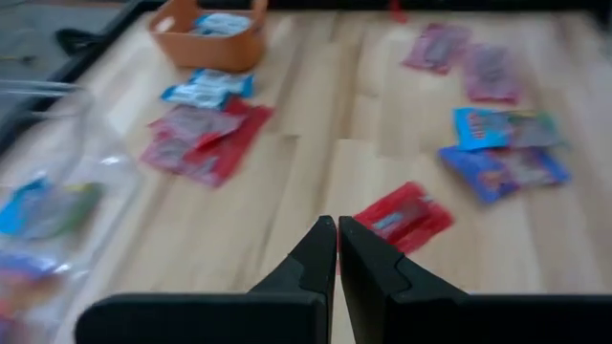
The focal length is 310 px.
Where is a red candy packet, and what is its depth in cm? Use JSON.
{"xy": [404, 218], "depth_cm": 27.3}
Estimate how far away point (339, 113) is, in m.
0.366
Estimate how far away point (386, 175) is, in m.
0.308
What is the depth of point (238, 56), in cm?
40.8
